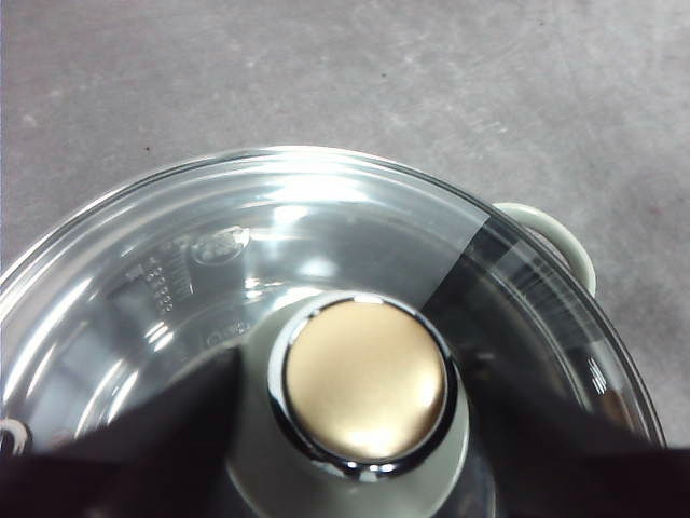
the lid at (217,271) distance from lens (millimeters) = 211
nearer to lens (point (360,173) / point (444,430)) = point (444,430)
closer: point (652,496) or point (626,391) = point (652,496)
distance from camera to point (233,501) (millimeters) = 124
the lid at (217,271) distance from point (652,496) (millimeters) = 179
